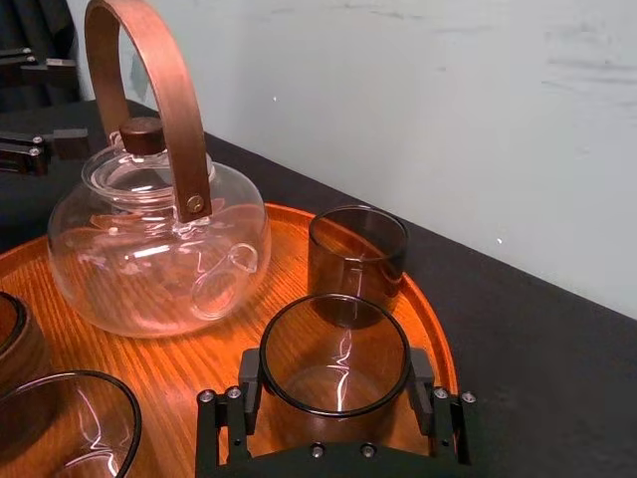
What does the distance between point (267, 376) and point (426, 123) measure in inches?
10.88

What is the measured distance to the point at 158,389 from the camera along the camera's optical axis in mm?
220

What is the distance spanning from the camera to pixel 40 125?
580 millimetres

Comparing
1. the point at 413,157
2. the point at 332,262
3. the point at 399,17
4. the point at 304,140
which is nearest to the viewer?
the point at 332,262

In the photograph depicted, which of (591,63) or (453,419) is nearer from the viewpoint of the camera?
(453,419)

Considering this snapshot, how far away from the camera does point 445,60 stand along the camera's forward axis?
31.8cm

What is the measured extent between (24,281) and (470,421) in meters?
0.315

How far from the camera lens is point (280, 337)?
0.185 metres

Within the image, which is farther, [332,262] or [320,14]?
[320,14]

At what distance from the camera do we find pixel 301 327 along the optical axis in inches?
7.62

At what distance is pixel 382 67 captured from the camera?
359mm

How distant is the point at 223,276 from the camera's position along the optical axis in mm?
223

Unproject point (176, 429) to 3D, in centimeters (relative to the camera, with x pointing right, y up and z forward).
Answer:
(-7.5, -9.6, 20.1)

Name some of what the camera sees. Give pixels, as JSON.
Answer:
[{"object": "glass", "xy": [335, 350]}]

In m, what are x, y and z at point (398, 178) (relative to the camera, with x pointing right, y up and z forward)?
(0.079, 0.067, 0.397)

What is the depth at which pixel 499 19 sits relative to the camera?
0.281 metres

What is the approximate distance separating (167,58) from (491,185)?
0.269 m

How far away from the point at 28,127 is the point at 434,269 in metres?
0.612
